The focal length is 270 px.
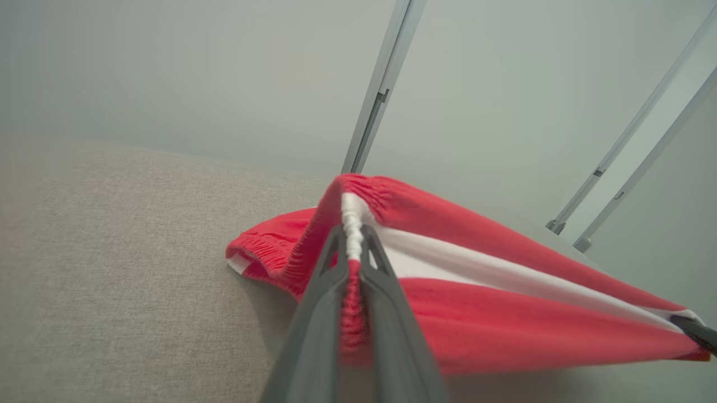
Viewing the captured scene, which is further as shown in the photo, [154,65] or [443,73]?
[443,73]

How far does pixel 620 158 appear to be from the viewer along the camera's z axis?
102.6cm

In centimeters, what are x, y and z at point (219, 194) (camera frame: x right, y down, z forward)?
(-15.9, -2.1, 31.3)

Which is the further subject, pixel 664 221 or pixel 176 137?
pixel 664 221

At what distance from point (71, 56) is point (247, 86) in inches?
12.64

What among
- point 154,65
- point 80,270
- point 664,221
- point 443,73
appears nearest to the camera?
point 80,270

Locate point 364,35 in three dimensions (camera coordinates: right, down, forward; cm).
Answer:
(1.3, -40.4, 62.0)

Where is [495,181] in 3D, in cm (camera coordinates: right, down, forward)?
(49.3, -11.3, 99.3)

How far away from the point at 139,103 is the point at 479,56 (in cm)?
82.1

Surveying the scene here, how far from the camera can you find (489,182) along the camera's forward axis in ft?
3.23

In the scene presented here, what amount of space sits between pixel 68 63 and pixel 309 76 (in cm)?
46.6

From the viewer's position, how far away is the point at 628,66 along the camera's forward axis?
85.1 cm

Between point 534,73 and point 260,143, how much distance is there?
2.618ft

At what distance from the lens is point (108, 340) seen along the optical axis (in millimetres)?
155

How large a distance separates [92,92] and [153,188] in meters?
0.46

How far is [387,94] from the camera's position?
71.9 centimetres

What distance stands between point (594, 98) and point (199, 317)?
122.5cm

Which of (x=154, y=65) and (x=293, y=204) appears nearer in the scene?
(x=293, y=204)

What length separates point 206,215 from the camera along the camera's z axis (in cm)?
27.3

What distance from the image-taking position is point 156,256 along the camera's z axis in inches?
8.41

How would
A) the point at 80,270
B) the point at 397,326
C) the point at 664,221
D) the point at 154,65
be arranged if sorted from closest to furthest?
1. the point at 397,326
2. the point at 80,270
3. the point at 154,65
4. the point at 664,221

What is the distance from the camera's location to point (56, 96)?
0.51 m

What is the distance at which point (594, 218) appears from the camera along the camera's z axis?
1106mm
